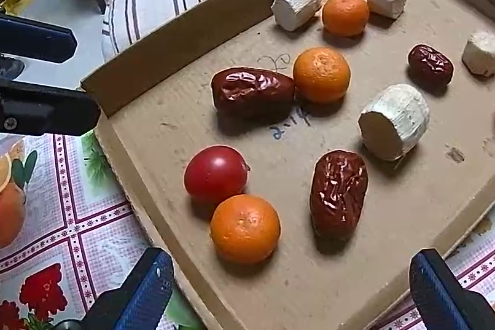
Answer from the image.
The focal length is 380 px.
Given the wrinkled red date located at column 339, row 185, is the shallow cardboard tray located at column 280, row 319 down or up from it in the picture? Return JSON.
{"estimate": "down"}
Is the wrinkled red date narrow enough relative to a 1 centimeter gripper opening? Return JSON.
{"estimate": false}
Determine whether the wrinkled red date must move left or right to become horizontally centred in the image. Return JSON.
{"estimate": "left"}
